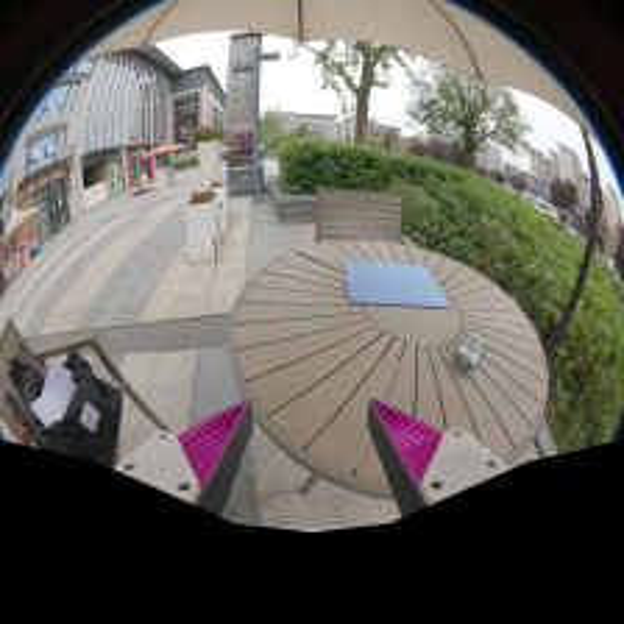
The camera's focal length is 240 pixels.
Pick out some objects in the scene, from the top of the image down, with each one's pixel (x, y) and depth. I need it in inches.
- green tree: [268, 126]; 164.2 in
- white planter: [207, 151]; 158.7 in
- white planter: [160, 179]; 224.4 in
- brown wooden chair: [341, 213]; 47.7 in
- white planter: [224, 215]; 110.6 in
- white planter: [201, 218]; 82.1 in
- blue rectangular mat: [369, 282]; 21.5 in
- small glass jar: [469, 355]; 14.3 in

